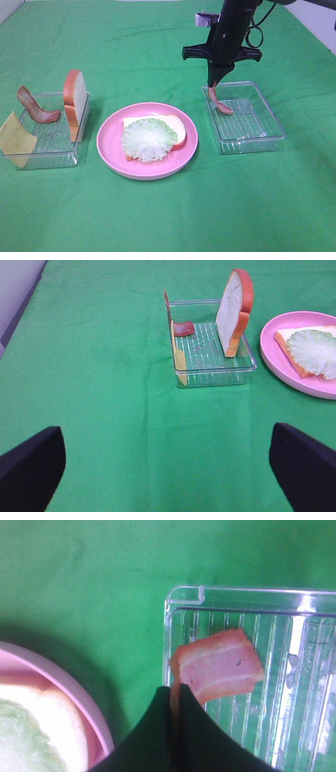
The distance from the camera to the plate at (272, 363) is 445 mm.
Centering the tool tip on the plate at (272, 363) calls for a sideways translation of 186 mm right.
